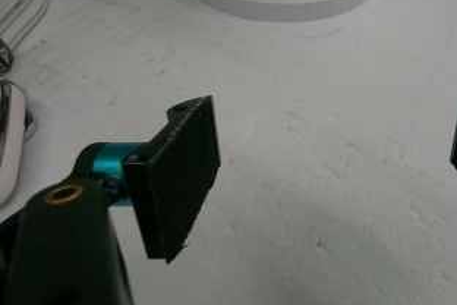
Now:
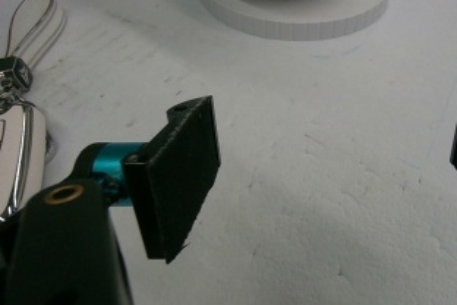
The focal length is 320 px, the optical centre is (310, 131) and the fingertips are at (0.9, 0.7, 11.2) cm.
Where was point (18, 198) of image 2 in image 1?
out of view
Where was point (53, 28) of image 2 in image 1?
[35, 9]
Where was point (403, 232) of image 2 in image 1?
[383, 205]
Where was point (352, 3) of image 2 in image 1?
out of view
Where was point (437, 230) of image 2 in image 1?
[416, 203]
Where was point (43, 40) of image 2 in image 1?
[24, 21]
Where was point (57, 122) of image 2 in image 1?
[38, 101]
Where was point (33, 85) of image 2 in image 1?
[13, 65]
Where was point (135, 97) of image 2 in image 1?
[118, 77]
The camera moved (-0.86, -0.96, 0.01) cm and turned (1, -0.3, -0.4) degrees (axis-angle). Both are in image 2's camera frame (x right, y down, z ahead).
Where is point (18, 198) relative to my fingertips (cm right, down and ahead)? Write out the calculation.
Same point in image 1: out of view, so can't triangulate
Depth by eye ≈ 13.1 cm
Right of the camera ≈ -12.1 cm
Down from the camera ≈ 2.8 cm
Offset = (right, down, depth) - fingertips = (-12.1, 2.8, 13.1) - (0.9, 0.7, 11.2) = (-13.0, 2.1, 1.9) cm
Between the fingers? no
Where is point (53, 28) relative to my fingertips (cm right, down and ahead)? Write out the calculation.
Same point in image 1: (35, 9)
Lens distortion: small
With the camera's turn undone = (35, 9) rotated by (-1, 0.3, 0.4) degrees = (40, 14)
Parallax in y = 14 - 28 = -14 px
Pixels from centre = 14 - 131 = -117 px
Depth = (focal length * move down - pixels from centre * move ahead) / parallax = (320 * (-0.96) - (-117) * 0.01) / (-14) = (-307.2 - (-1.17)) / (-14) = -306.03 / (-14) = 21.9 cm
Right of the camera ≈ -17.8 cm
Down from the camera ≈ -7.1 cm
Offset = (right, down, depth) - fingertips = (-17.8, -7.1, 21.9) - (0.9, 0.7, 11.2) = (-18.7, -7.8, 10.7) cm
Between the fingers? no
